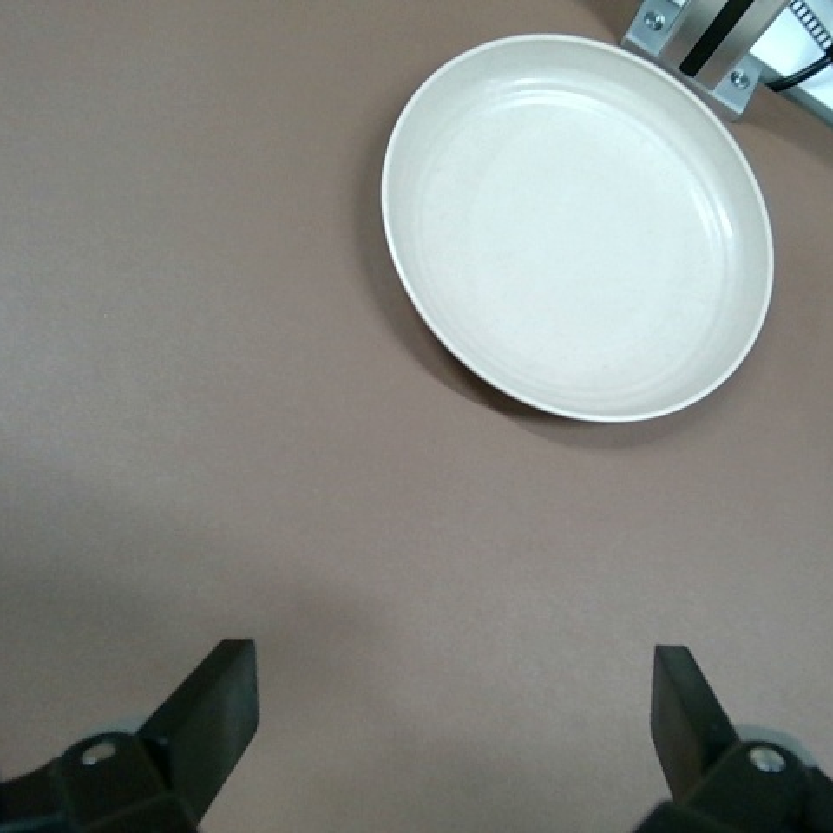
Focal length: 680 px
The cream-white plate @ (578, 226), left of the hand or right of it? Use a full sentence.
The cream-white plate @ (578, 226) is positioned to the gripper's right.
